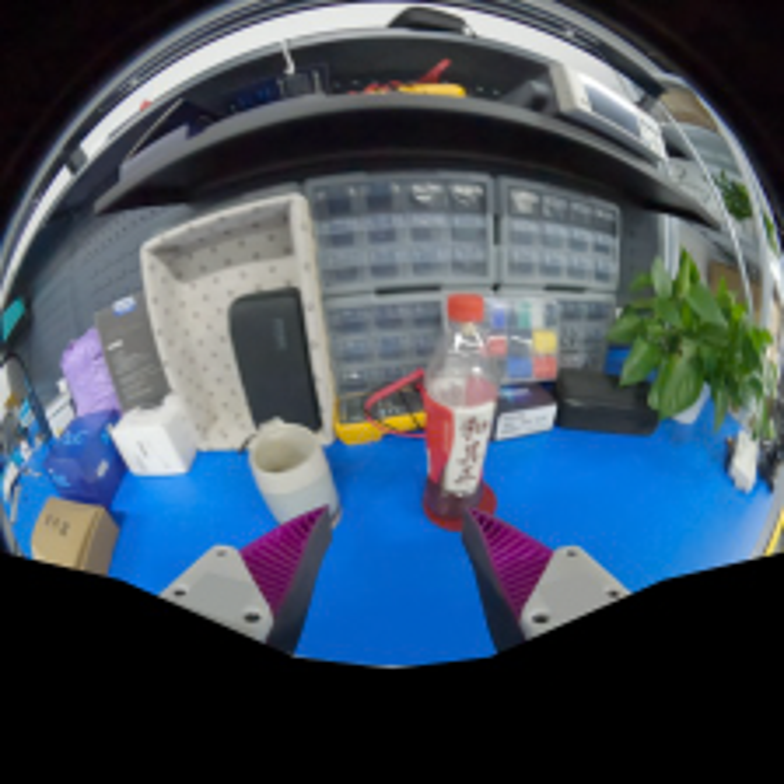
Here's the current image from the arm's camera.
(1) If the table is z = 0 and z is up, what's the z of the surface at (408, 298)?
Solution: 18.4 centimetres
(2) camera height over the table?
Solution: 28.3 centimetres
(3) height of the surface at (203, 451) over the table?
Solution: 0.0 centimetres
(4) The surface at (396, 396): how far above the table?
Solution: 5.0 centimetres
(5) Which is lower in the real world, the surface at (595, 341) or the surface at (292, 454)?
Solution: The surface at (292, 454)
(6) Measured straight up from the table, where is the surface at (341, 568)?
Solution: 0.0 centimetres
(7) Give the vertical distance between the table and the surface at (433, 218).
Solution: 30.6 centimetres
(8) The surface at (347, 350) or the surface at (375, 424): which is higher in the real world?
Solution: The surface at (347, 350)
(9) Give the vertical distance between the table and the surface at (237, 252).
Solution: 29.3 centimetres
